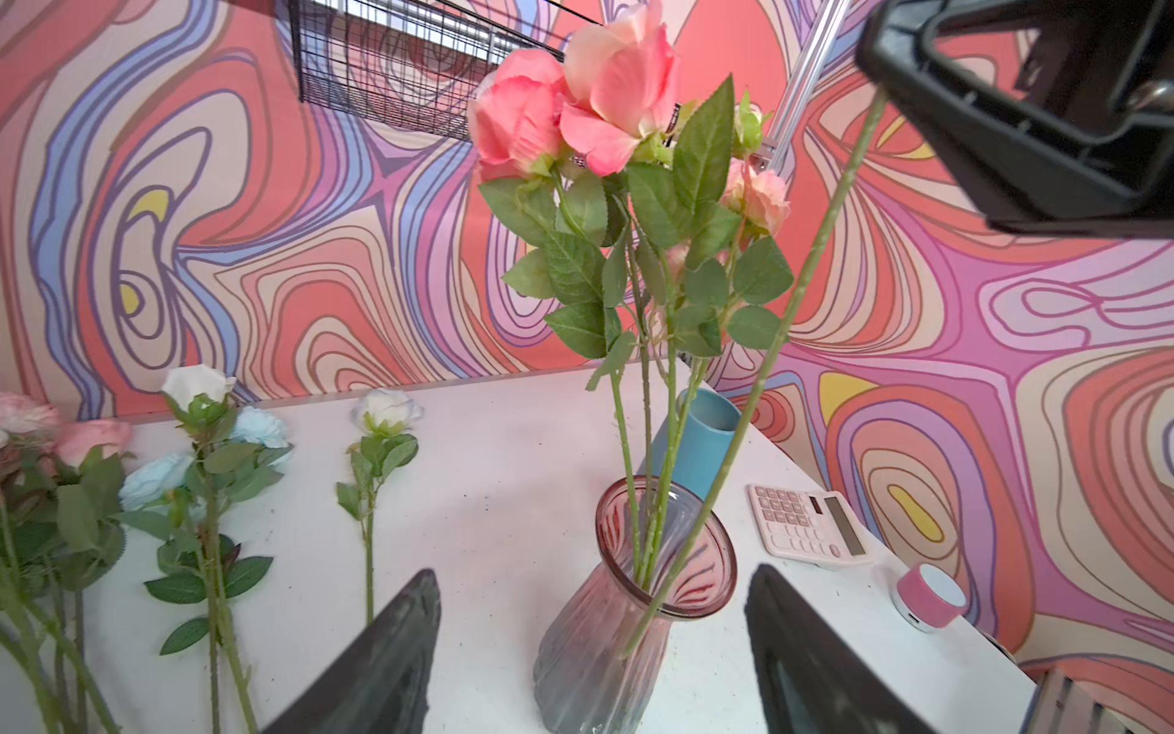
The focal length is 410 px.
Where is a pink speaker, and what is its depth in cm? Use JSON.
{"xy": [927, 594], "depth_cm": 52.4}
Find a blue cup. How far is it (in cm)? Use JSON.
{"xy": [711, 441], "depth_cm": 39.2}
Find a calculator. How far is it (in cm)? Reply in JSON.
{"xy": [809, 531], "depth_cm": 59.6}
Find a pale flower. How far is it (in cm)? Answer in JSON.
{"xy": [193, 380], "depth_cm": 42.3}
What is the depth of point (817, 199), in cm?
76.2
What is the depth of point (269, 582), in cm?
38.1
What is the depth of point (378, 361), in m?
0.636
